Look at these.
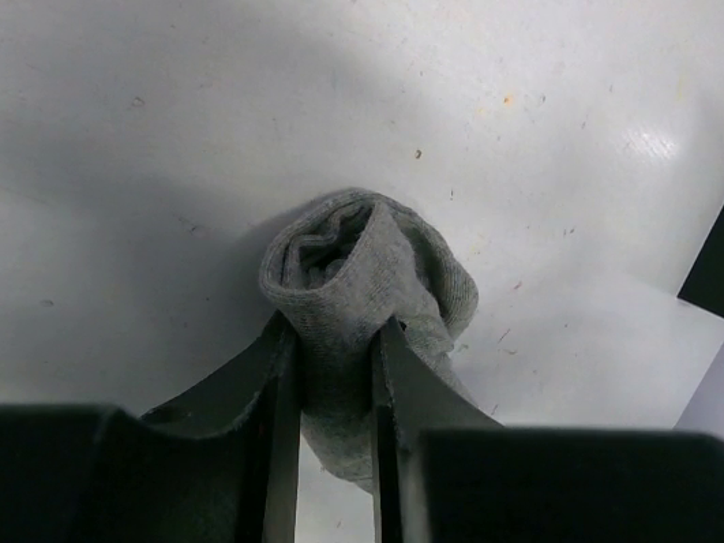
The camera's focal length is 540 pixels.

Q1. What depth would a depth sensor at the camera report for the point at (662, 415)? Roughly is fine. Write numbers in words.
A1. Fifty-five centimetres

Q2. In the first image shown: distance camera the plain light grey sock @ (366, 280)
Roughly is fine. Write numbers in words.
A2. Thirteen centimetres

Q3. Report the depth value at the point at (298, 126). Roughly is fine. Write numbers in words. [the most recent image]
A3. Fourteen centimetres

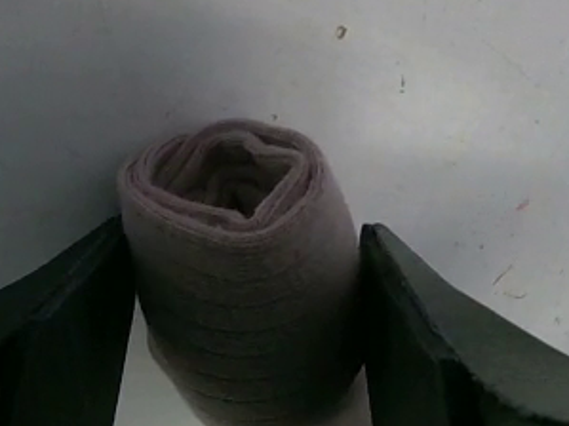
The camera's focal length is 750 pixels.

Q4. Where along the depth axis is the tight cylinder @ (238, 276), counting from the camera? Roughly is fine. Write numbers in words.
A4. Thirteen centimetres

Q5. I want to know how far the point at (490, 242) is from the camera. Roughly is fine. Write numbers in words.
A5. Twenty-three centimetres

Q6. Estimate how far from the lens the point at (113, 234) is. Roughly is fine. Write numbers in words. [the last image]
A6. Thirteen centimetres

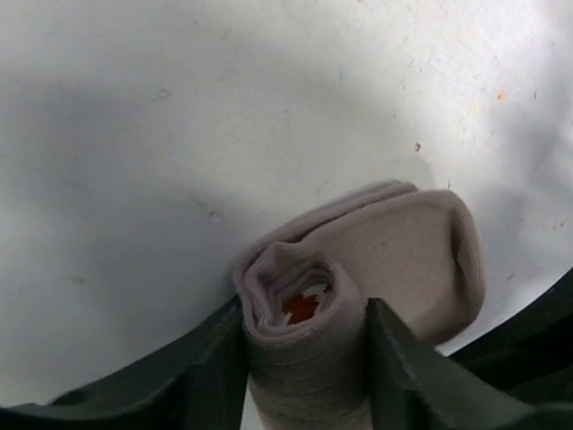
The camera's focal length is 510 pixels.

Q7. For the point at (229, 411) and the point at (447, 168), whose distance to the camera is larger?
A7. The point at (447, 168)

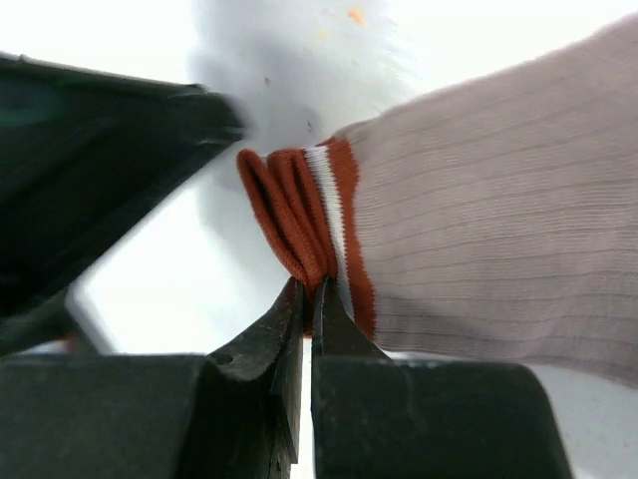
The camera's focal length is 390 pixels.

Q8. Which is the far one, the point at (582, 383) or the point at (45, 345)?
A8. The point at (45, 345)

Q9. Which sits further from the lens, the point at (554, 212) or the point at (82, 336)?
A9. The point at (82, 336)

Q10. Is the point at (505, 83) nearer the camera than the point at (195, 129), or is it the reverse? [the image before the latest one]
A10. The point at (195, 129)

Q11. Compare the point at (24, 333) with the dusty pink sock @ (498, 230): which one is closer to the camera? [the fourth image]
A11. The dusty pink sock @ (498, 230)

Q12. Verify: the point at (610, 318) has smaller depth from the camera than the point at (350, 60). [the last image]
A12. Yes

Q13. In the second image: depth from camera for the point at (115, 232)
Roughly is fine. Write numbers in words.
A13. Thirteen centimetres

